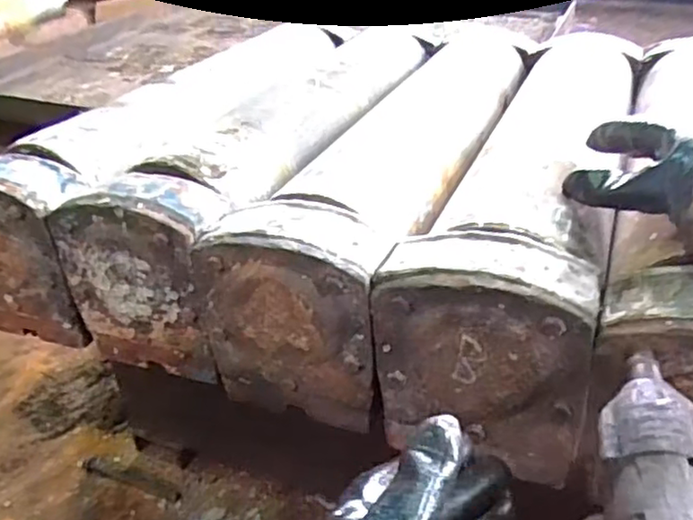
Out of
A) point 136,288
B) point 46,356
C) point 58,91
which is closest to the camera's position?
point 136,288

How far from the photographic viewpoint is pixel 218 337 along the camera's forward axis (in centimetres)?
59.0

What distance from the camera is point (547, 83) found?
3.026 ft

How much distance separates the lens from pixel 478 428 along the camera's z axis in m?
0.52

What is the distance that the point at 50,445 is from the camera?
1116 millimetres

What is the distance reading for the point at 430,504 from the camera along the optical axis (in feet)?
1.07

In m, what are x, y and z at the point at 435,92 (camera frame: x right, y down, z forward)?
(0.123, -0.230, 0.914)

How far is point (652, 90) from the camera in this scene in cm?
88.5

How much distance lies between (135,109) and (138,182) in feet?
0.70

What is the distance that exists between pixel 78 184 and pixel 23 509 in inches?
24.61

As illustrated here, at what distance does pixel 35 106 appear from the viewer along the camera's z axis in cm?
233.9

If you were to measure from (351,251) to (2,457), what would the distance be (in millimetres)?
877

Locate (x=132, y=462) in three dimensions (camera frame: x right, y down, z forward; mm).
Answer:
(-350, 330, 1082)

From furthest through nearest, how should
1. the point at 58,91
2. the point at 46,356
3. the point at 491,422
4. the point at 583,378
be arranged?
the point at 58,91 → the point at 46,356 → the point at 491,422 → the point at 583,378

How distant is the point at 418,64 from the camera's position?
1.01 meters

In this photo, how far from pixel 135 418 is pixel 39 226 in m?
0.54

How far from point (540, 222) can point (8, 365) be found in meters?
1.16

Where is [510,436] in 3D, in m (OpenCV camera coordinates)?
(0.127, 0.137, 0.514)

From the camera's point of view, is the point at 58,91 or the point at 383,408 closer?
the point at 383,408

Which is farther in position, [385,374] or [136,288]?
[136,288]

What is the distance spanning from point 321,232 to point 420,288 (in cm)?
9.6

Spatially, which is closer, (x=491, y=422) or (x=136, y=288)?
(x=491, y=422)

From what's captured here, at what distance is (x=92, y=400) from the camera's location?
1.19 m
